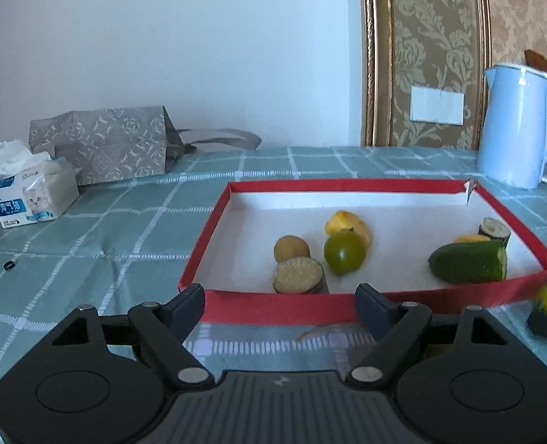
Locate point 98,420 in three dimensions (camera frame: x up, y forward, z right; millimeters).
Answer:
(-40, 42, -35)

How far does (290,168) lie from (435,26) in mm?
572

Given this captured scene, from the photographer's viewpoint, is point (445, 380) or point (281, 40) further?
point (281, 40)

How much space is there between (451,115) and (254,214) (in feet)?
2.177

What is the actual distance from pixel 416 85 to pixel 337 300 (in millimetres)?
680

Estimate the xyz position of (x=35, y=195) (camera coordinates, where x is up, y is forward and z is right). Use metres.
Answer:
(0.037, 0.325, -0.345)

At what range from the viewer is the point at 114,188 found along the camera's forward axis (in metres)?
0.446

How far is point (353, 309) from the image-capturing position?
180 mm

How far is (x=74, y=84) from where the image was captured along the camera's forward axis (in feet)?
2.113

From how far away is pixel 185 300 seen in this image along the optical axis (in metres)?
0.113

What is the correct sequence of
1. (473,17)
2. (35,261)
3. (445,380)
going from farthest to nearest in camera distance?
(473,17), (35,261), (445,380)

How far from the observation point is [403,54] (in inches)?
23.33

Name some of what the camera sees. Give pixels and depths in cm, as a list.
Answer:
- brown round fruit (292, 247): 23.7 cm
- blue kettle (521, 124): 38.3 cm
- red tray (268, 308): 18.4 cm
- desk (86, 239): 30.4 cm
- yellow fruit (349, 223): 25.7 cm
- dark-skinned cut stub (298, 276): 19.1 cm

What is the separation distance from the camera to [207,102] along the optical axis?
713 millimetres

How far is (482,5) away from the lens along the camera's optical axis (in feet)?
1.654

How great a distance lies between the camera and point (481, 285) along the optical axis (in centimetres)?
16.6

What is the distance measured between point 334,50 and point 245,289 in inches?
26.97

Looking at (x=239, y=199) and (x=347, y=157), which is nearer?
(x=239, y=199)
